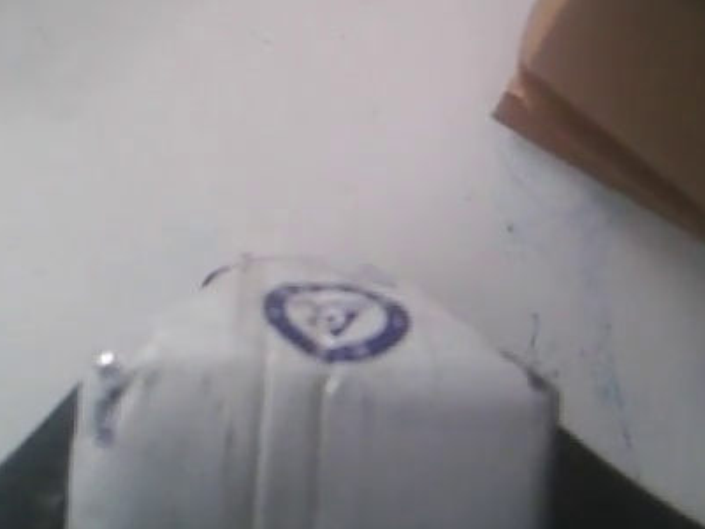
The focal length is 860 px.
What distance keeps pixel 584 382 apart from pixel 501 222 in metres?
0.035

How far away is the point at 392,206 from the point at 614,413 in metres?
0.058

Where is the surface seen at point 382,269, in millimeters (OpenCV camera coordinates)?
(6, 1, 176)

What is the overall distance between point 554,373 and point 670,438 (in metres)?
0.024

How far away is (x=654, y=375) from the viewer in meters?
0.176

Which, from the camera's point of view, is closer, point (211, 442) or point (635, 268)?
point (211, 442)

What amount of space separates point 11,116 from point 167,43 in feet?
0.121

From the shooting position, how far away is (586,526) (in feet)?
0.263

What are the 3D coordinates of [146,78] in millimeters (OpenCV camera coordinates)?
(-43, -39, 175)

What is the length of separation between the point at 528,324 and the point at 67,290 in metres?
0.094

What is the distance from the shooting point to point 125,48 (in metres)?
0.175

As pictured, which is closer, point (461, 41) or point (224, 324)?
point (224, 324)

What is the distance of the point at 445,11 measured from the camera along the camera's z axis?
0.174 meters

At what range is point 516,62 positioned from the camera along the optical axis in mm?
174

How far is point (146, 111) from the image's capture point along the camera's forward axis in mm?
176

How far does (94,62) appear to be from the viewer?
175 mm

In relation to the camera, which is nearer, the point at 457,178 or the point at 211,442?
the point at 211,442

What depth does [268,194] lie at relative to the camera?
0.176 meters

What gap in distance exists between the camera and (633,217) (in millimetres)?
175

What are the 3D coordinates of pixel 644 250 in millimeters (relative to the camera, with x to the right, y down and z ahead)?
(56, -3, 175)
